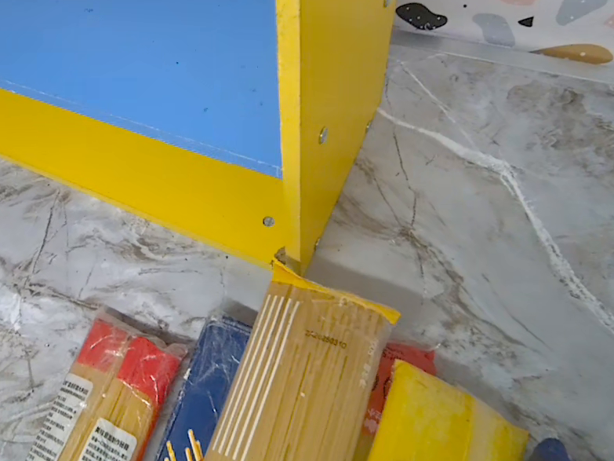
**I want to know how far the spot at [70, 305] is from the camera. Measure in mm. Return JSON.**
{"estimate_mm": 443}

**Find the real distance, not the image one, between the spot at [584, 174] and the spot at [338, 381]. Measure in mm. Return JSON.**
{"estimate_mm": 277}

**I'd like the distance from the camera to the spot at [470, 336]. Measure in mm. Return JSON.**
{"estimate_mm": 448}

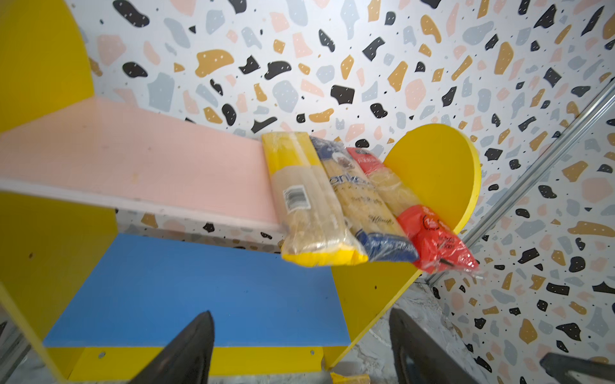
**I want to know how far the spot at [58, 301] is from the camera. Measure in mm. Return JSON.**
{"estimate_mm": 311}

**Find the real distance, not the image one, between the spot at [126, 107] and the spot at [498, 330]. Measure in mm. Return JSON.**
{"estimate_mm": 1099}

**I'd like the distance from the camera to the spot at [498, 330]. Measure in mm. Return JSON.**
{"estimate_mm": 694}

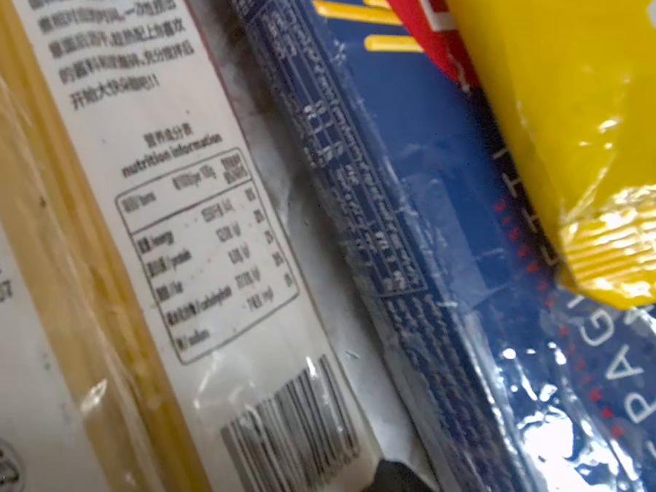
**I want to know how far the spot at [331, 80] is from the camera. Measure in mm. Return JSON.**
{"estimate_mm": 105}

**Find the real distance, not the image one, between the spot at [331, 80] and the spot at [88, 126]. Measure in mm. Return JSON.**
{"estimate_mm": 51}

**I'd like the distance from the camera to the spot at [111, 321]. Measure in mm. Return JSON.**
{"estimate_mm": 78}

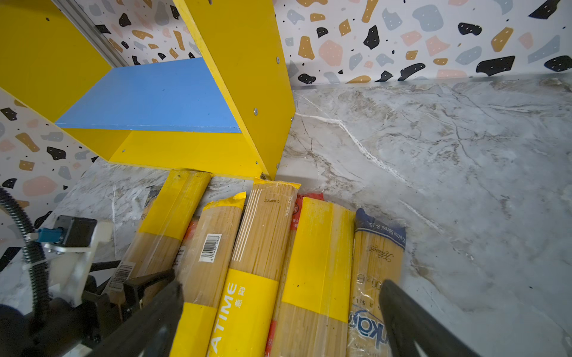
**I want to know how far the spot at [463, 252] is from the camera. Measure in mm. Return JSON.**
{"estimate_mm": 265}

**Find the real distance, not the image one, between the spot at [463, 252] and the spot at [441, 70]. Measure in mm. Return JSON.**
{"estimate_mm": 381}

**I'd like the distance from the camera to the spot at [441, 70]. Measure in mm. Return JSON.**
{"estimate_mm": 447}

